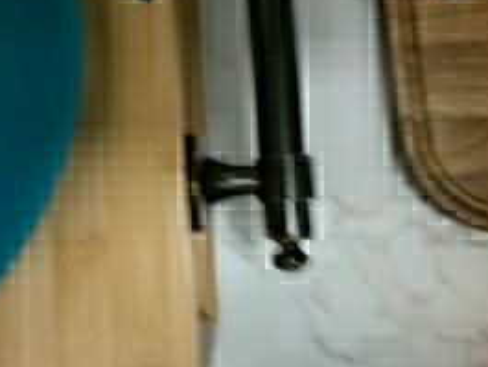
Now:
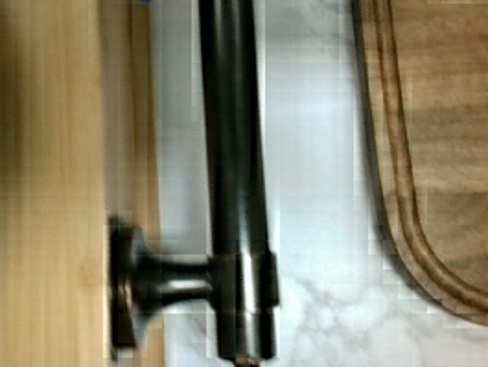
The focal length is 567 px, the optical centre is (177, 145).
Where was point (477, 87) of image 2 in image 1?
[482, 25]
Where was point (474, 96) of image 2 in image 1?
[479, 33]
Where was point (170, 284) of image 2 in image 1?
[227, 181]
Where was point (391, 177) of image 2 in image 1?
[407, 103]
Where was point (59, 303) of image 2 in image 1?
[147, 182]
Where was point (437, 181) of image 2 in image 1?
[447, 107]
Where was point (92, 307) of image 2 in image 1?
[173, 184]
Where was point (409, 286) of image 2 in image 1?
[422, 199]
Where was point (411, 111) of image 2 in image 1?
[425, 46]
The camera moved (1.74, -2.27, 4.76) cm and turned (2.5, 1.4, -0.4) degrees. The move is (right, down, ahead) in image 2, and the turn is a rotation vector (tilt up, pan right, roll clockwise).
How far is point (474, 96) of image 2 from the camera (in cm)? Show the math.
In image 1: (479, 33)
Lens distortion: small
With the camera's turn undone = (479, 33) rotated by (-2.5, -1.4, 0.4) degrees = (460, 62)
Parallax in y = 62 - 96 = -34 px
Pixels from centre = 62 - 145 = -83 px
Depth = (focal length * move down - pixels from centre * move ahead) / parallax = (567 * (-2.27) - (-83) * 4.76) / (-34) = (-1287.09 - (-395.08)) / (-34) = -892.01 / (-34) = 26.2 cm
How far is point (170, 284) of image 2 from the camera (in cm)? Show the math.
In image 1: (227, 181)
Lens distortion: small
With the camera's turn undone = (227, 181) rotated by (-2.5, -1.4, 0.4) degrees = (213, 206)
Parallax in y = 206 - 284 = -78 px
Pixels from centre = 206 - 145 = 61 px
Depth = (focal length * move down - pixels from centre * move ahead) / parallax = (567 * (-2.27) - 61 * 4.76) / (-78) = (-1287.09 - 290.36) / (-78) = -1577.45 / (-78) = 20.2 cm
